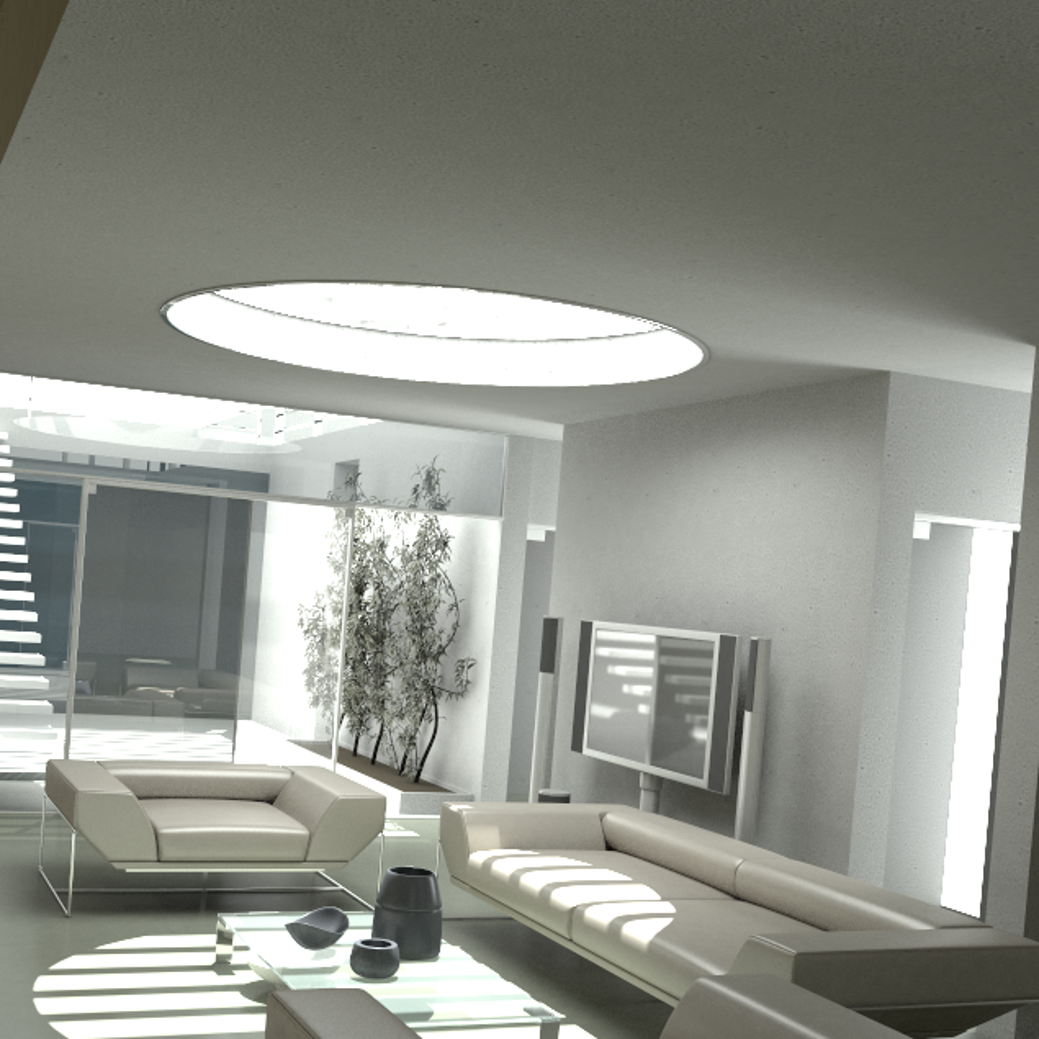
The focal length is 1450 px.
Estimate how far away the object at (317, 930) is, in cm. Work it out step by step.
Opposite edges: (295, 941), (347, 915)
True size ≈ 21.6 cm
Size in pixels = √((347 - 295)² + (941 - 915)²) = 58 px
Depth = focal length · true size / size in pixels = 1450 · 21.6 / 58 = 540.0 cm
